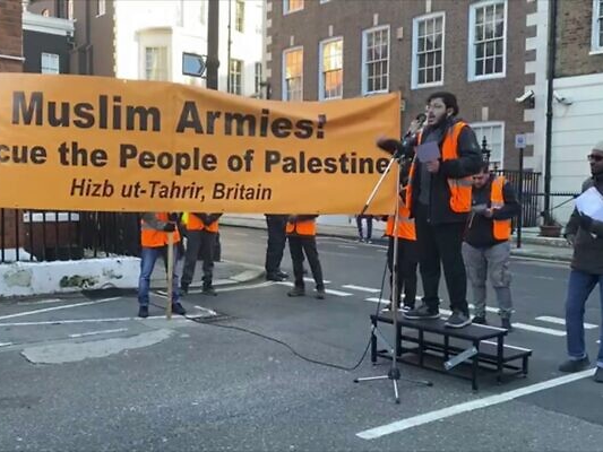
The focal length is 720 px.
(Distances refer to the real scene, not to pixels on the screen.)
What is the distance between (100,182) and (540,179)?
15.5m

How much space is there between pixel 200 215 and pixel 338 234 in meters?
12.6

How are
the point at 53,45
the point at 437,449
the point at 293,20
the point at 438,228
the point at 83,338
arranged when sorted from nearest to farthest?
1. the point at 437,449
2. the point at 438,228
3. the point at 83,338
4. the point at 293,20
5. the point at 53,45

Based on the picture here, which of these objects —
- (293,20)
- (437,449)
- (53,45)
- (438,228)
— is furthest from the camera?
(53,45)

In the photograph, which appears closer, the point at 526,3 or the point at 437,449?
the point at 437,449

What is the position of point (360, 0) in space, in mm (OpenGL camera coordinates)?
(2061, 7914, -25408)

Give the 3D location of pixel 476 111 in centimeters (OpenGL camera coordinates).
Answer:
(521, 341, -2160)

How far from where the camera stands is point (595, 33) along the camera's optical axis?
18.8 meters

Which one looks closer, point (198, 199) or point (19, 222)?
point (198, 199)

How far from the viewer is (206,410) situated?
16.2 feet

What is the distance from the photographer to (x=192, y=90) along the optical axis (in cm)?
729

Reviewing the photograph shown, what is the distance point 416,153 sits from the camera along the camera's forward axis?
18.4 feet

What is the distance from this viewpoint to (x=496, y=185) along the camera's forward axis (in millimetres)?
7660

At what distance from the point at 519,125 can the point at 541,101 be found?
2.95 feet

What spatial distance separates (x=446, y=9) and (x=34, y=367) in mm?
19342

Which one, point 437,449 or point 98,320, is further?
point 98,320

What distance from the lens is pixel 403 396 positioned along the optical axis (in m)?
5.33

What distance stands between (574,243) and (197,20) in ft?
103

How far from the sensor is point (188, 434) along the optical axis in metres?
4.49

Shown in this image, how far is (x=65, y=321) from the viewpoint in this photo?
305 inches

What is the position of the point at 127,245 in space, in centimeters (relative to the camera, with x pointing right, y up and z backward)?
(-285, -32, -1180)

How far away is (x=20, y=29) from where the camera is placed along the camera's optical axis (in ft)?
32.4

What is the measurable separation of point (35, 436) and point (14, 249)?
590 centimetres
